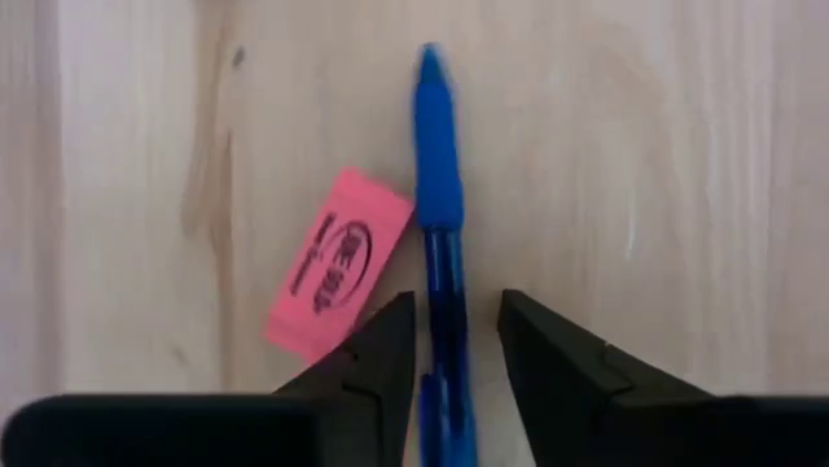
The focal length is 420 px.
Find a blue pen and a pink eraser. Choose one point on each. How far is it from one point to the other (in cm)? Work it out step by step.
Blue pen: pixel (439, 170), depth ≈ 8.8 cm
Pink eraser: pixel (338, 263), depth ≈ 9.0 cm
Difference across the image ≈ 2.9 cm
Depth difference = 9.0 − 8.8 = 0.2 cm
Straight-line distance = √(difference across the image² + depth difference²) = √(2.9² + 0.2²) = 2.9 cm
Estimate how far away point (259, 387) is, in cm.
9.9
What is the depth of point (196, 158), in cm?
9.7
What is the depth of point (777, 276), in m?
0.092
